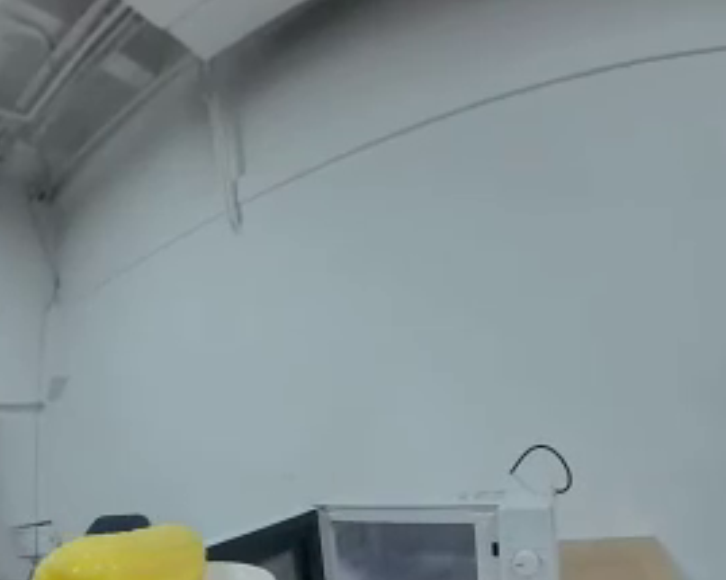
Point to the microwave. column 416, row 559
